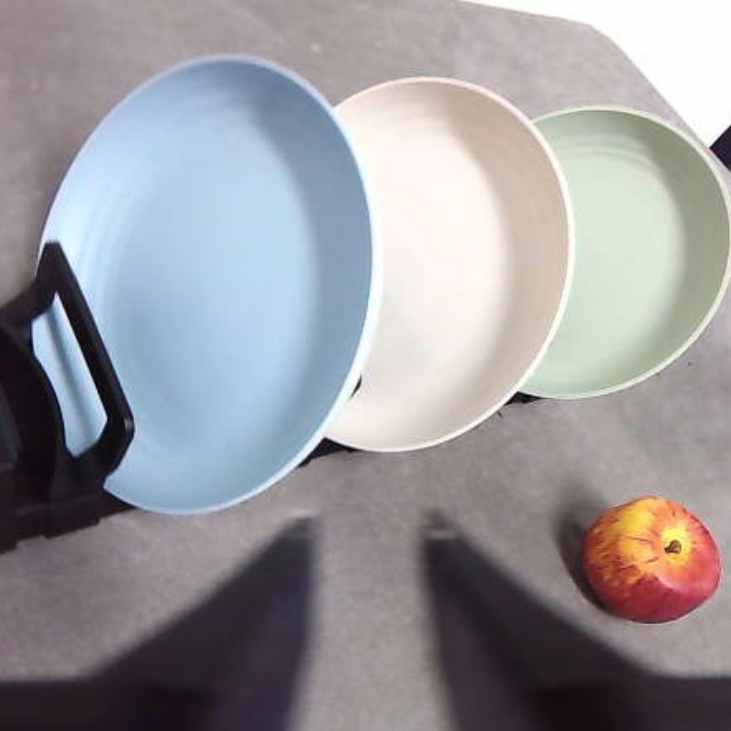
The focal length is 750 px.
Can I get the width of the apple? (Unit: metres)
0.076 m.
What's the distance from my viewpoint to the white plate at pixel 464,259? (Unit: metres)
0.402 m.
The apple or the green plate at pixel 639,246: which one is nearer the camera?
The apple.
